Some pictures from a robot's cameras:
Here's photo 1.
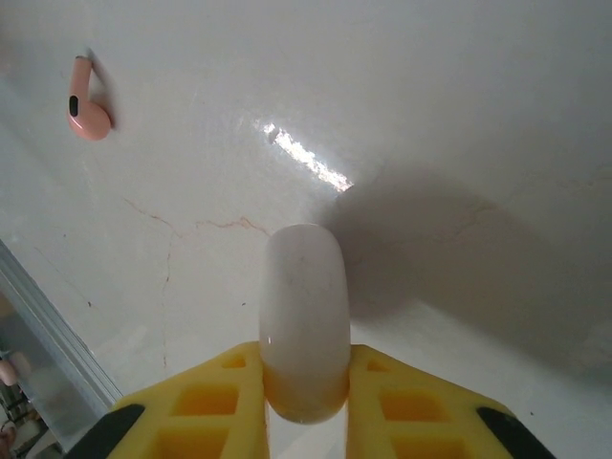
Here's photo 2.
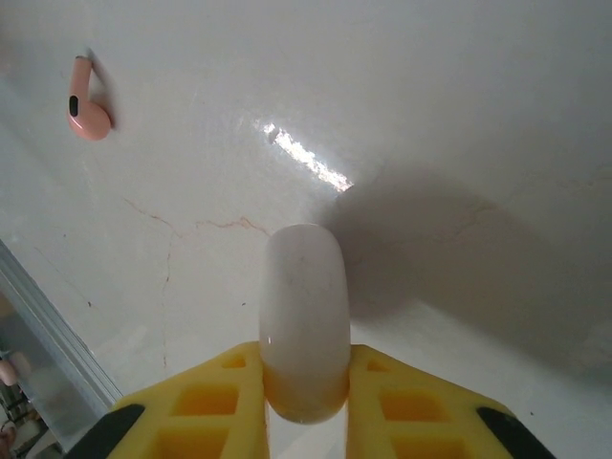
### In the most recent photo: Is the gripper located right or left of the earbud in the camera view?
right

